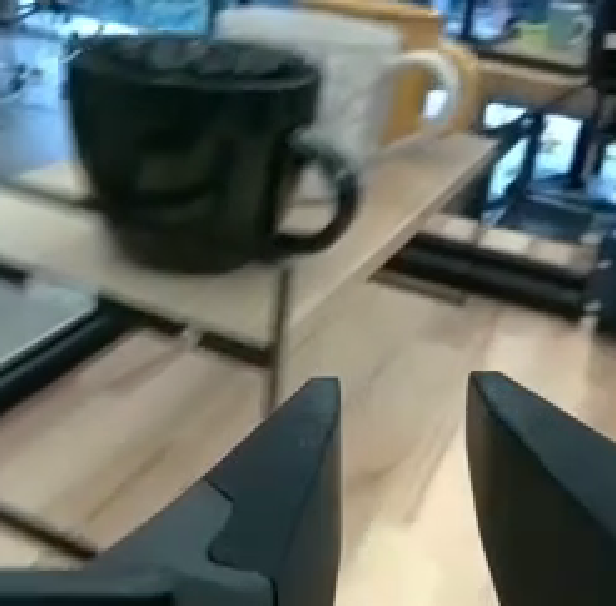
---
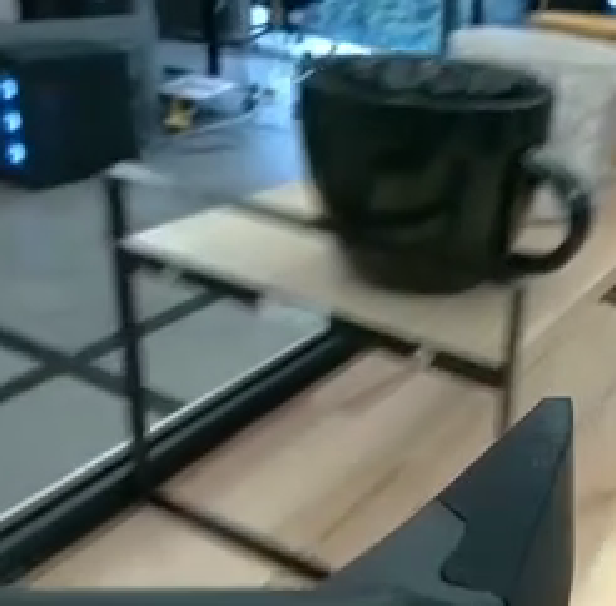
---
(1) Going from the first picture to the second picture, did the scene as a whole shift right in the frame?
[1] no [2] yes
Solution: 2
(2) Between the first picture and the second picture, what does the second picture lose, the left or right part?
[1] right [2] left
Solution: 1
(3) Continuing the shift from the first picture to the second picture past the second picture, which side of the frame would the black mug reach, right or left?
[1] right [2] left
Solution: 1
